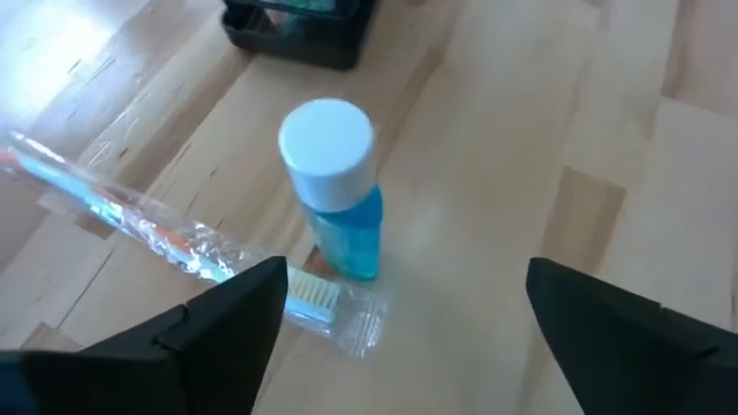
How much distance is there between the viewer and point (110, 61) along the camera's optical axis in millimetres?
217

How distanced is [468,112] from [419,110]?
2.8 cm

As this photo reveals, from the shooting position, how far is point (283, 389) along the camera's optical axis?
0.149 metres

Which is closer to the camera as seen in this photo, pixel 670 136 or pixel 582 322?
pixel 582 322

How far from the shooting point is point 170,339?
6.1 centimetres

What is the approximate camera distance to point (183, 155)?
0.193 meters

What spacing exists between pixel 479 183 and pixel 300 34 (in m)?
0.126

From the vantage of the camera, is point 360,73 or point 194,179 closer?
point 194,179

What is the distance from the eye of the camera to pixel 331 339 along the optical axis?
158mm

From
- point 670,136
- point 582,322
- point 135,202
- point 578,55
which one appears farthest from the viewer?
point 578,55

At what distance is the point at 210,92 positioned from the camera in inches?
8.26

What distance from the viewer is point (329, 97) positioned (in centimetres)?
21.1

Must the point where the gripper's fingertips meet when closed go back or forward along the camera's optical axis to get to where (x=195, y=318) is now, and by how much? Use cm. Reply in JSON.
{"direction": "back", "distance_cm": 4.2}

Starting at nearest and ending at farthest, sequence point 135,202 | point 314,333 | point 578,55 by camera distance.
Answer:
point 314,333
point 135,202
point 578,55

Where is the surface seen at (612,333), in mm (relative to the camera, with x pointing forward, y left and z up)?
(72, -47, -24)

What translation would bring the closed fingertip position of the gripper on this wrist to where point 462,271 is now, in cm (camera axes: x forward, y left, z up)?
(6.2, -3.2, -0.9)

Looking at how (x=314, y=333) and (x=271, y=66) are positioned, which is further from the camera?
(x=271, y=66)

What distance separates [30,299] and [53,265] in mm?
16

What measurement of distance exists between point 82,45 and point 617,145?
0.315 metres

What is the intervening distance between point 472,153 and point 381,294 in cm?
8.9

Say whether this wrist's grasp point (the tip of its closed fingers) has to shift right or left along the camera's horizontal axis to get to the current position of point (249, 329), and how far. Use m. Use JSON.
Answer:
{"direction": "left", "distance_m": 0.037}

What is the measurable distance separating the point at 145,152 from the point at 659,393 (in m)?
0.219

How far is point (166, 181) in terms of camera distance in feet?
0.610

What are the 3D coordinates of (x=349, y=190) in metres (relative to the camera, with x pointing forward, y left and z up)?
(0.097, 0.006, 0.005)

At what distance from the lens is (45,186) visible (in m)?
0.183

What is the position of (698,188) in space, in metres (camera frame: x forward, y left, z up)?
(0.194, -0.171, 0.012)

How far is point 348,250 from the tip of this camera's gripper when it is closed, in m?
0.028
